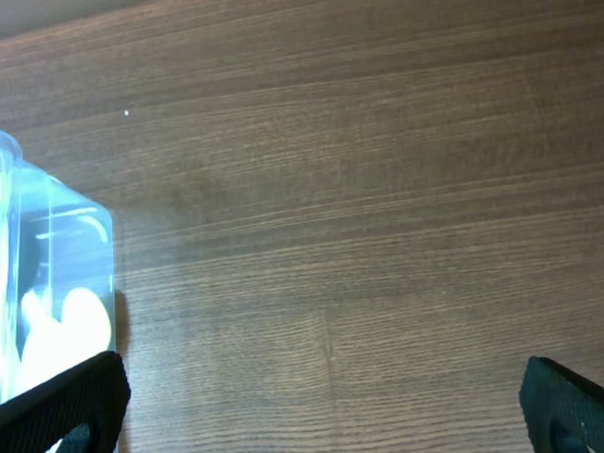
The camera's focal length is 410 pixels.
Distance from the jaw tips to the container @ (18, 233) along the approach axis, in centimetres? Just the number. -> 16.2
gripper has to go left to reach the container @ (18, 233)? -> Yes.
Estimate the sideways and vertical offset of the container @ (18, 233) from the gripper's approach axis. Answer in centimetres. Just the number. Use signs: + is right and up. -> (-19.8, -4.2)
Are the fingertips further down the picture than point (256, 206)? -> Yes.
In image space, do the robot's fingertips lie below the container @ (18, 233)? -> Yes.
